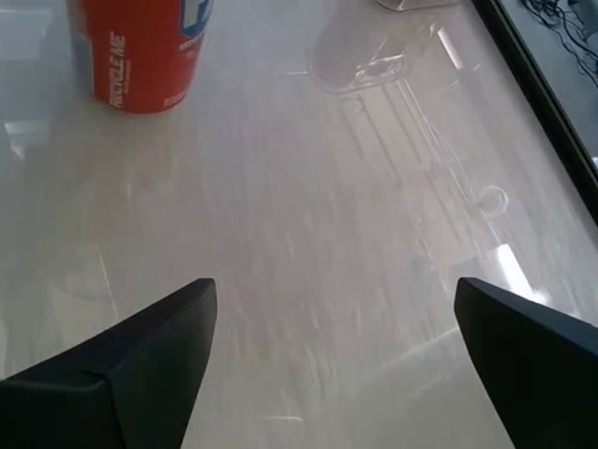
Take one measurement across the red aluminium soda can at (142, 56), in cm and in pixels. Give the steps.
Physical size ~ 6.3 cm
Opposite edges: (75, 56), (197, 56)
Apparent size = 197 - 75 = 122 px
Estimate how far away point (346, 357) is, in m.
0.239
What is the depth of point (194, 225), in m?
0.230
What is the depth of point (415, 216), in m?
0.302
